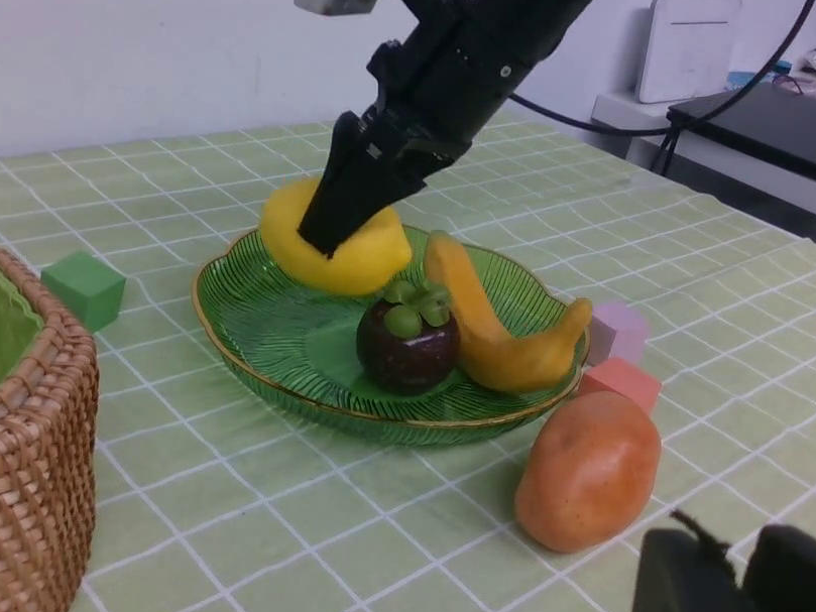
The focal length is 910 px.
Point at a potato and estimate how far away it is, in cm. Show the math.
Position in the image: (589, 470)
Edges: (532, 447), (648, 500)
Size in pixels = sqrt((648 - 532)^2 + (500 - 447)^2) = 128 px
True size ≈ 6.0 cm
Depth = focal length * true size / size in pixels = 910 * 6.0 / 128 = 42.7 cm
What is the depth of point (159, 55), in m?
0.788
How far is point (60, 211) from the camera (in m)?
0.676
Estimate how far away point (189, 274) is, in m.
0.625
